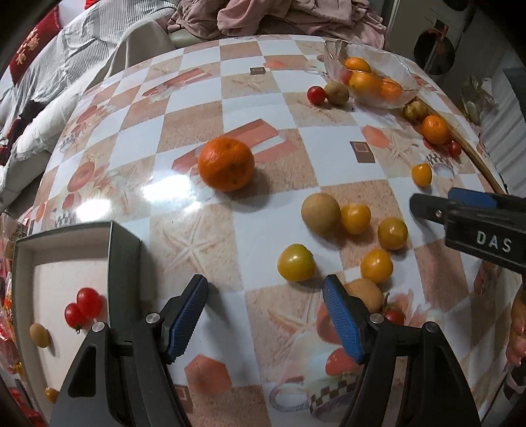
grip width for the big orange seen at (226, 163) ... 3.9 cm.
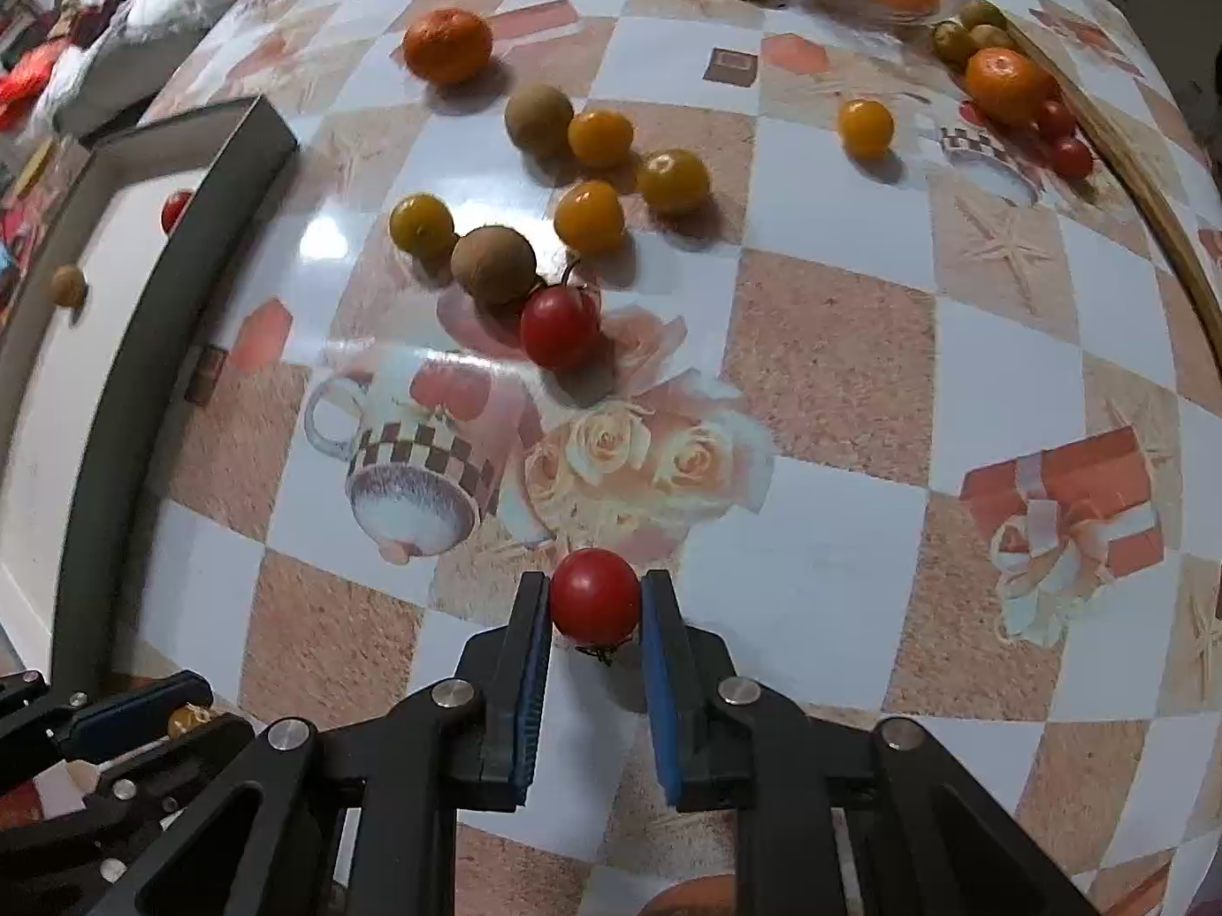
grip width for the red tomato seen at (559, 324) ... 2.3 cm.
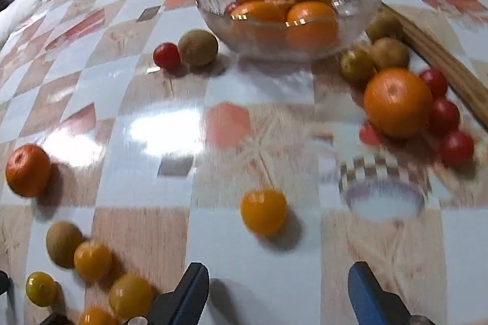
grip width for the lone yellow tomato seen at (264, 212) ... 2.1 cm.
